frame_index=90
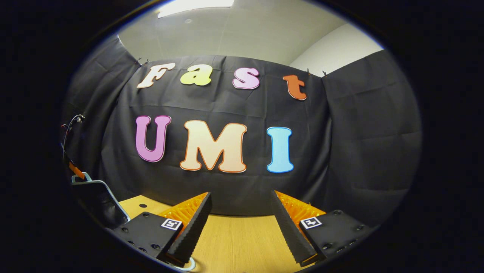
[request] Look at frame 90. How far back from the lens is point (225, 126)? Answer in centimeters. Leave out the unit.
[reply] 67.8
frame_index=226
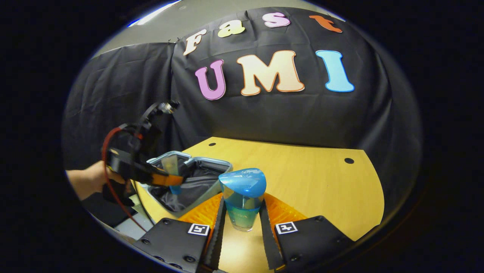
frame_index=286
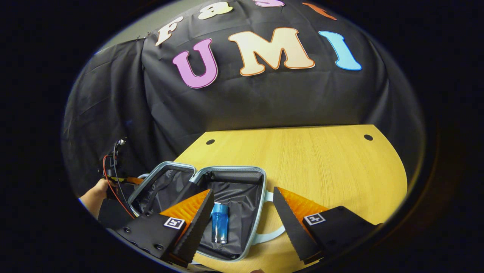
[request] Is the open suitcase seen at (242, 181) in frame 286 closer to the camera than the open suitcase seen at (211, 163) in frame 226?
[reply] yep
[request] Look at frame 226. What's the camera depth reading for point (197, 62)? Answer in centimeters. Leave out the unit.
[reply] 75.3
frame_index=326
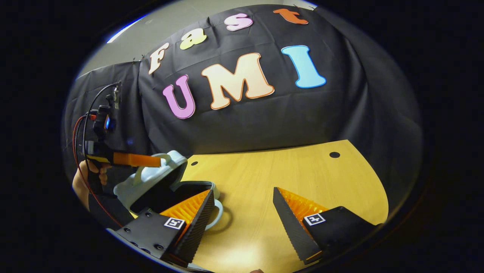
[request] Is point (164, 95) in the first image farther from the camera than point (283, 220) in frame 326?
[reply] yep
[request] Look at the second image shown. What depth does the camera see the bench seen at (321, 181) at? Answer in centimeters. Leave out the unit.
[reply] 37.0
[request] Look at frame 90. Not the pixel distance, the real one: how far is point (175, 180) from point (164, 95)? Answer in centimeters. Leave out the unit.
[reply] 62.6
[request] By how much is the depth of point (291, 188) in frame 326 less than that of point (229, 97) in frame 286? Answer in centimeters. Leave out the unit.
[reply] 19.7
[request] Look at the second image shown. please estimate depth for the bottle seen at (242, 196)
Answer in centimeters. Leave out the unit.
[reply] 9.5
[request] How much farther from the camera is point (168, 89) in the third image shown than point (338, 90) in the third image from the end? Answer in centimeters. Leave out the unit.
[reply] 19.2
